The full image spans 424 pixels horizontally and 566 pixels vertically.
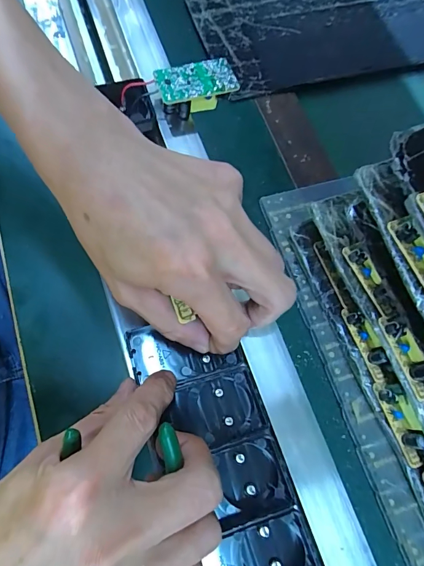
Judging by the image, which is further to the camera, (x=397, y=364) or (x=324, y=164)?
(x=324, y=164)

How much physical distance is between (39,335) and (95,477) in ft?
0.60

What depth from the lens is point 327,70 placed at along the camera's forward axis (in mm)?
433

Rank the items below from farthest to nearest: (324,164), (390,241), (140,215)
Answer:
(324,164) → (390,241) → (140,215)

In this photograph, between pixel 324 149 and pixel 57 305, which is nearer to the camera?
pixel 57 305

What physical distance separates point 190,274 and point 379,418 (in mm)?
228

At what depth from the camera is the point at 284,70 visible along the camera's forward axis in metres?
0.42

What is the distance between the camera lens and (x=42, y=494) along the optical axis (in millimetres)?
140

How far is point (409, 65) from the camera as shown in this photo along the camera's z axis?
1.494 ft

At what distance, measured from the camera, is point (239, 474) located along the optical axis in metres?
0.23

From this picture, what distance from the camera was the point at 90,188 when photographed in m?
0.17

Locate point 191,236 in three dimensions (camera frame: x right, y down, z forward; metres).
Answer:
(-0.011, -0.021, 0.165)

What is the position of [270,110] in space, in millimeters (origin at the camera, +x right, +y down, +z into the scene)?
(59, -189, 410)

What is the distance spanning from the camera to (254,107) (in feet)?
1.36

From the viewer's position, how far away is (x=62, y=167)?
17.4 cm

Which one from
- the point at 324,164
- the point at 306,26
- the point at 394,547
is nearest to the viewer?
the point at 394,547

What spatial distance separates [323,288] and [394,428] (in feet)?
0.40

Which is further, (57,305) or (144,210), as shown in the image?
(57,305)

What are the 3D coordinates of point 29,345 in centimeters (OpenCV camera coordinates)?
(-16.0, 5.5, 29.1)

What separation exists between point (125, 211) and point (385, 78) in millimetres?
423

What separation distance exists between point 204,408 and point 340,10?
50.2 cm

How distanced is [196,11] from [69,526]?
520mm

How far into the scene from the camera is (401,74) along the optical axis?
45.6 cm
